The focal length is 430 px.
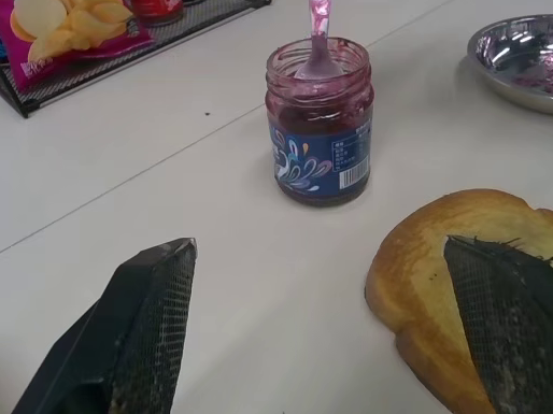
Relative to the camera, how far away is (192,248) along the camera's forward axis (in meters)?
0.106

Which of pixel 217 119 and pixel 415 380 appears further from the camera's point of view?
pixel 217 119

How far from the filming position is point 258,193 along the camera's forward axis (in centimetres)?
26.4

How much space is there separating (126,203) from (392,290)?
0.174 metres

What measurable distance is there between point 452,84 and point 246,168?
17.8cm

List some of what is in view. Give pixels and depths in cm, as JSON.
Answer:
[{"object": "spoon", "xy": [318, 17], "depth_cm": 21.2}]

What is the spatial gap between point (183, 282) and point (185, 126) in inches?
9.84

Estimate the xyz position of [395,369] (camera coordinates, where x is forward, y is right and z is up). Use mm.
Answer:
(174, 49, -68)

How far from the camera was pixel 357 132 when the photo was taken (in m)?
0.216

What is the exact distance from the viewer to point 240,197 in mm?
262

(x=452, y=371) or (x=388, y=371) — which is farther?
(x=388, y=371)

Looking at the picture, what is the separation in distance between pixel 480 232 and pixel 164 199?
18.2 cm

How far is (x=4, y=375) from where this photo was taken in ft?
0.635

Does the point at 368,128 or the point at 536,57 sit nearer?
the point at 368,128

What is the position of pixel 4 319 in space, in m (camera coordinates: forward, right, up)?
(0.216, -0.138, -0.057)

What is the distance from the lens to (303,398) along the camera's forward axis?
0.169 m

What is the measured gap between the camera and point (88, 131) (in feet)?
1.116

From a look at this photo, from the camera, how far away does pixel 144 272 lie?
0.077 metres
